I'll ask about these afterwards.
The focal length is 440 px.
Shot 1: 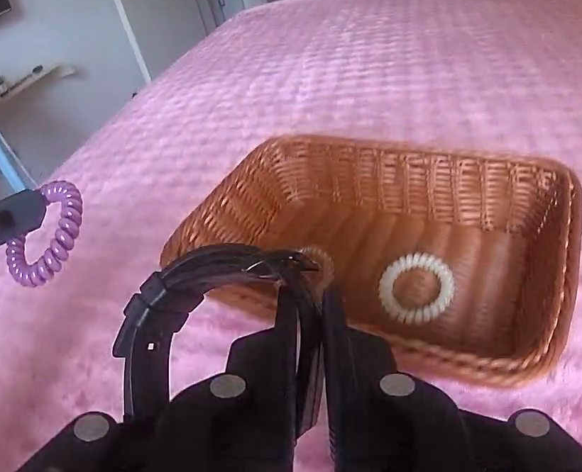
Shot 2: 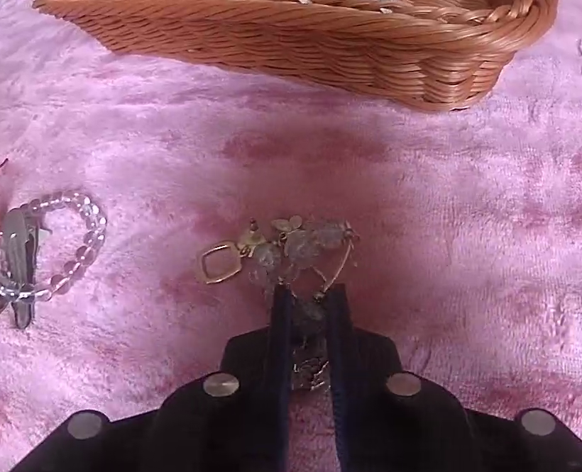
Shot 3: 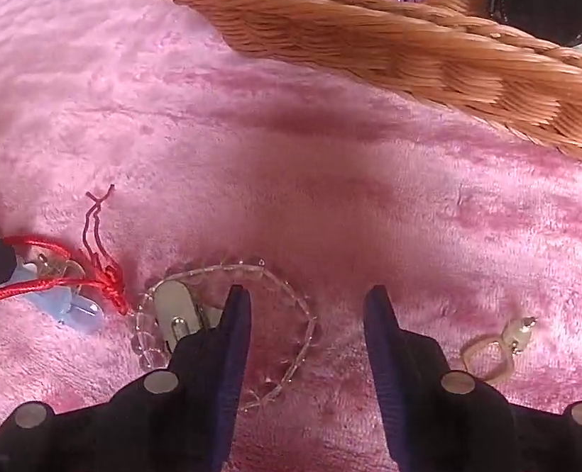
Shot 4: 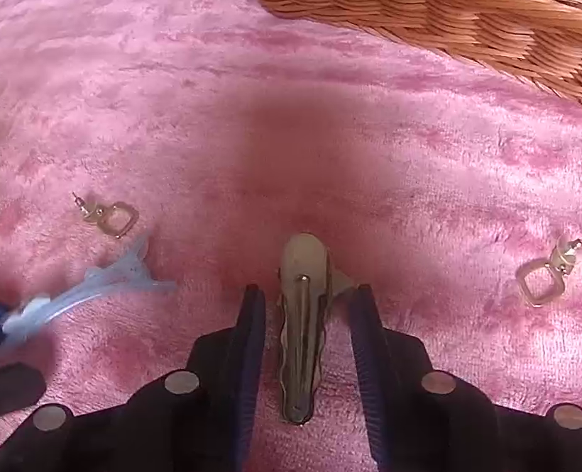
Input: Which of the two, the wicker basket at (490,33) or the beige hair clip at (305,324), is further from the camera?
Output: The wicker basket.
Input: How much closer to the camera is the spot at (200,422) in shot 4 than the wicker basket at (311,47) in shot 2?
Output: 9.0 centimetres.
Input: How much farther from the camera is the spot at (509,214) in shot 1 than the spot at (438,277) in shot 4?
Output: 18.9 centimetres.
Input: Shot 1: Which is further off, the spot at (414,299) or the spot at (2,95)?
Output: The spot at (2,95).
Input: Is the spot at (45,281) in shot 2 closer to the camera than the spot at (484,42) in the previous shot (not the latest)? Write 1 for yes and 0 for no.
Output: 0
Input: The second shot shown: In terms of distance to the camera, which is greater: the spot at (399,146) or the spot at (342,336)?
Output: The spot at (399,146).
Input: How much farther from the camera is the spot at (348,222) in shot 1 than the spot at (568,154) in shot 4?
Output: 23.2 centimetres.
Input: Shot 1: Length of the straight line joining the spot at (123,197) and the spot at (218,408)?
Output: 50.5 centimetres.
